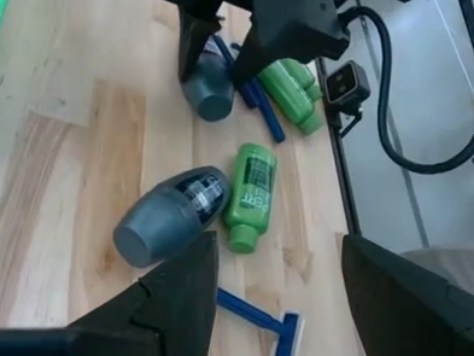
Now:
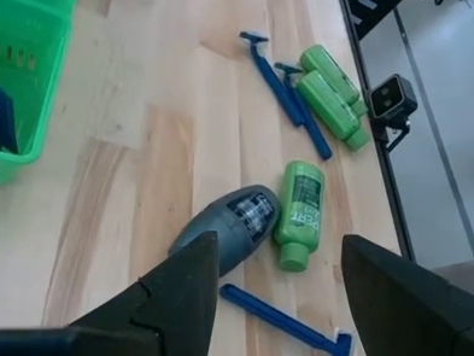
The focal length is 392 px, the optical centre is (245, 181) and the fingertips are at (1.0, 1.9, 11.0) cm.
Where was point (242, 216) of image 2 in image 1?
[191, 198]
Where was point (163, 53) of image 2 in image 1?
[113, 27]
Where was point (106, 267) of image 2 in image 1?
[47, 248]
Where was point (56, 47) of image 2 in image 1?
out of view
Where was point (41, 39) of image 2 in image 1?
out of view
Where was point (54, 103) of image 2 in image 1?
out of view
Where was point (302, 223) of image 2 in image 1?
[252, 206]
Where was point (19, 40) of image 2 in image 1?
out of view
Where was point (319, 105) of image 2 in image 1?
[274, 89]
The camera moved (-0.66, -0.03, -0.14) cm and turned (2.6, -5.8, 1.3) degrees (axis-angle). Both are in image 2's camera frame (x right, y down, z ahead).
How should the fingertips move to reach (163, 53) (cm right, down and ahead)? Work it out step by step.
Match in image 1: (113, 27)
Lens distortion: small
Without the rotation = (113, 27) rotated by (-2.6, 5.8, -1.3) degrees = (155, 54)
Shift in x = 155 − 163 = -8 px, too small to triangulate
Estimated depth ≈ 30.0 cm
Right of the camera = (x − centre x) × depth ÷ focal length = (163 − 245) × 30.0 ÷ 392 = -6.3 cm
Down from the camera = (y − centre y) × depth ÷ focal length = (53 − 181) × 30.0 ÷ 392 = -9.8 cm
Offset = (right, down, depth) − fingertips = (-6.3, -9.8, 30.0) − (1.0, 1.9, 11.0) = (-7.3, -11.7, 19.0) cm
Is that point where the fingertips would close? no
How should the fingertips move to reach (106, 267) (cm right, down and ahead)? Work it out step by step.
Match in image 1: (47, 248)
Lens distortion: small, but the shift is too small to rely on once the turn is undone
Estimated depth ≈ 22.1 cm
Right of the camera = (x − centre x) × depth ÷ focal length = (106 − 245) × 22.1 ÷ 392 = -7.8 cm
Down from the camera = (y − centre y) × depth ÷ focal length = (267 − 181) × 22.1 ÷ 392 = 4.8 cm
Offset = (right, down, depth) − fingertips = (-7.8, 4.8, 22.1) − (1.0, 1.9, 11.0) = (-8.8, 2.9, 11.1) cm
Is that point where the fingertips would close? no
